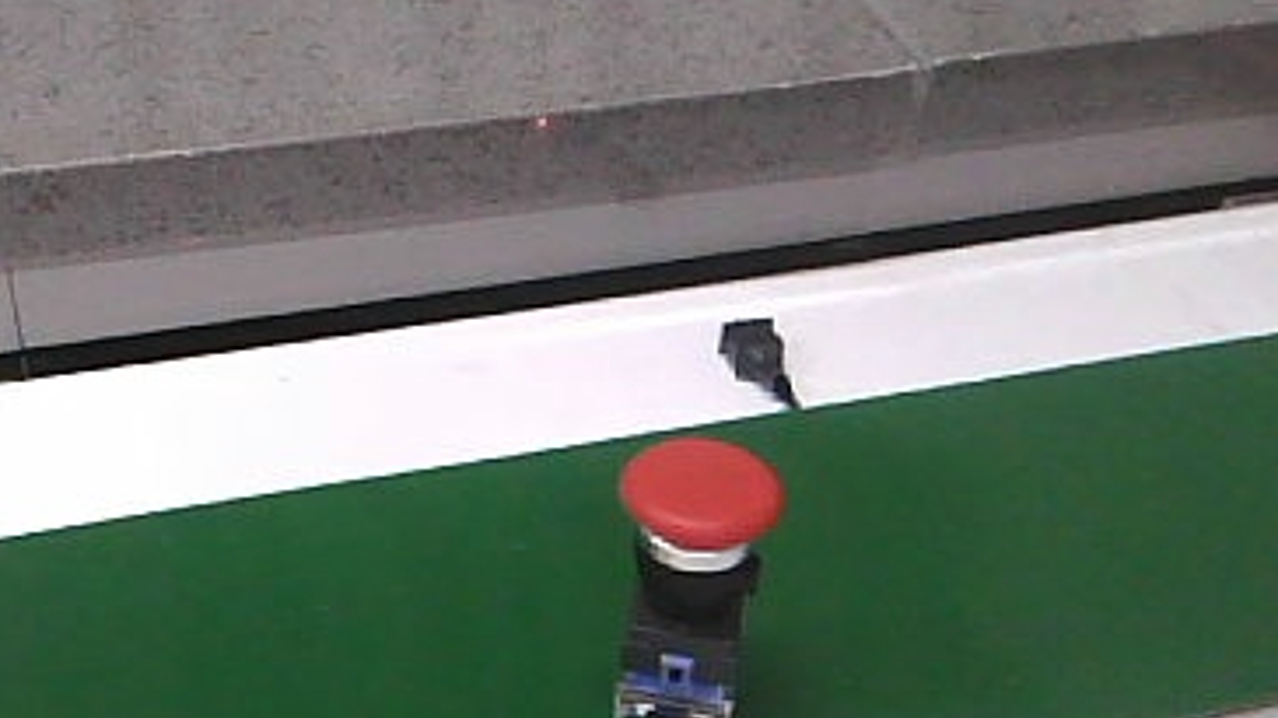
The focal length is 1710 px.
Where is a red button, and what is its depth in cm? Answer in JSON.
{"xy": [702, 495], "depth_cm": 41.3}
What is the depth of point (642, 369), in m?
0.689
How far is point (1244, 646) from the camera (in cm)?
46.6
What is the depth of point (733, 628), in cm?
42.9
